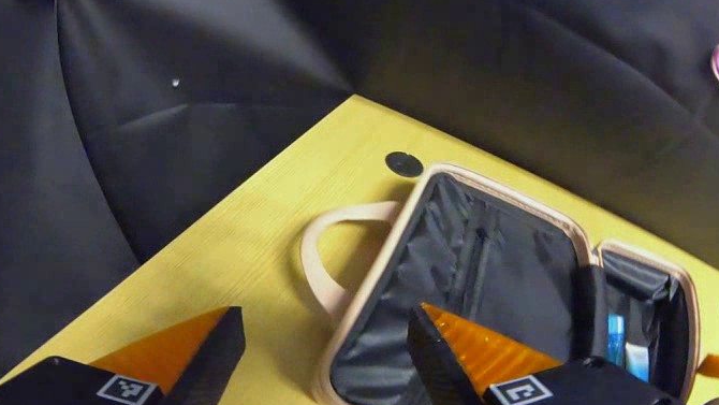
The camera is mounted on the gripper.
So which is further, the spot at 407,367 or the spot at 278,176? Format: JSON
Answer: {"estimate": "spot at 278,176"}
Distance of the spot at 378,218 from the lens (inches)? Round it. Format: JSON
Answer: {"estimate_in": 14}
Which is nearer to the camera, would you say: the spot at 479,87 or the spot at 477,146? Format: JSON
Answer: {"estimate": "spot at 479,87"}
